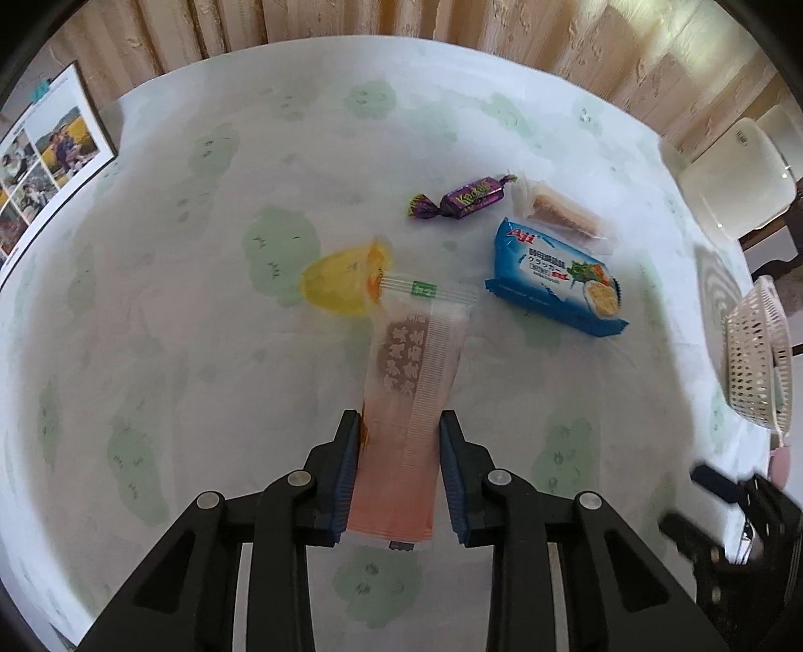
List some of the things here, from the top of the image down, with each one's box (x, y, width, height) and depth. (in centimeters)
purple wrapped candy: [408, 175, 108, 44], 17.3 cm
blue cracker packet: [485, 218, 143, 119], 15.0 cm
yellow plastic packet: [301, 238, 90, 78], 13.8 cm

